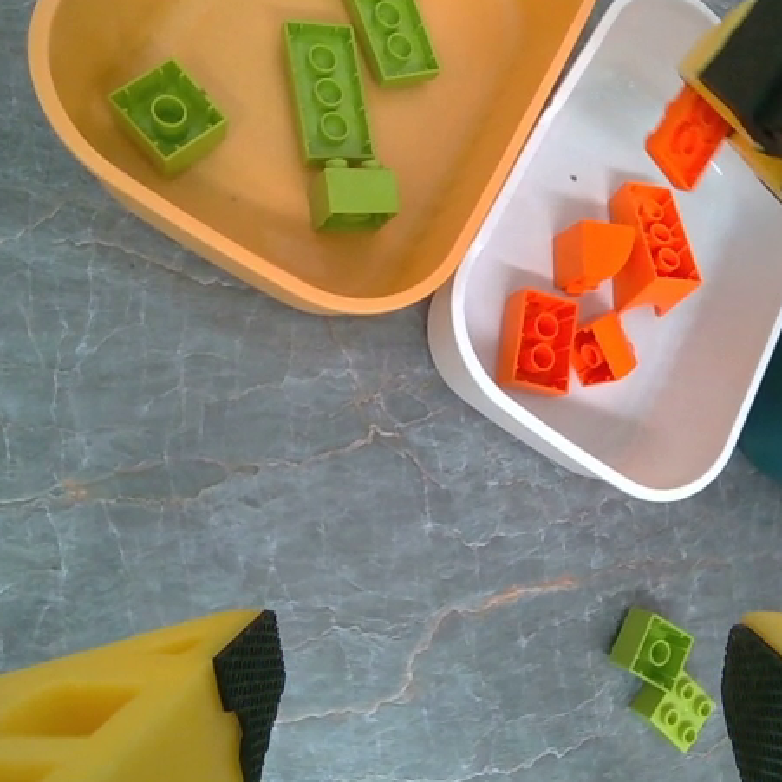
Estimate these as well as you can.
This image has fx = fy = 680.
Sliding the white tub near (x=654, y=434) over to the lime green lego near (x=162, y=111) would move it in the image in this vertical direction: up.
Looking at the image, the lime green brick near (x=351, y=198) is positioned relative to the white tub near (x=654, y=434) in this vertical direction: up.
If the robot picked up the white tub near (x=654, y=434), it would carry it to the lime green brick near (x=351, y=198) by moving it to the left in the frame.
